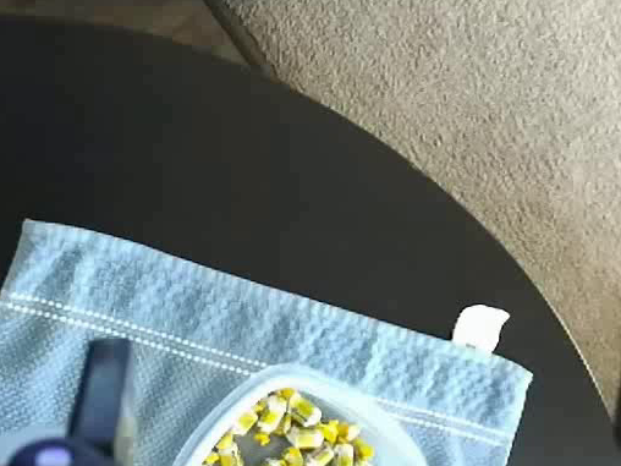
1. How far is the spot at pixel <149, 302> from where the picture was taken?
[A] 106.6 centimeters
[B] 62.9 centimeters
B
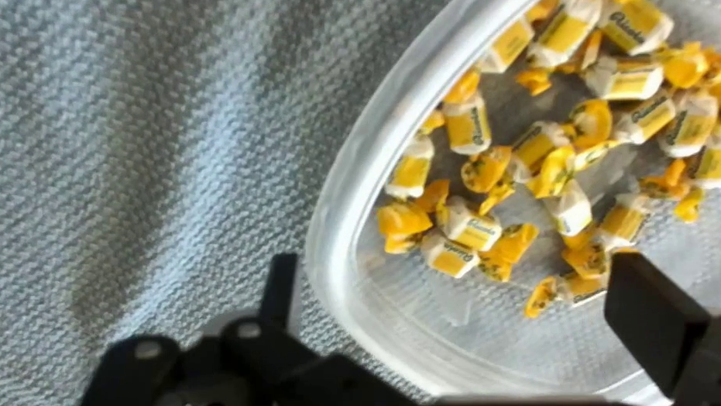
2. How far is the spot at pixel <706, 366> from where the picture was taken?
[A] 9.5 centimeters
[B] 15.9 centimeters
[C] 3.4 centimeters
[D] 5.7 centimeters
A
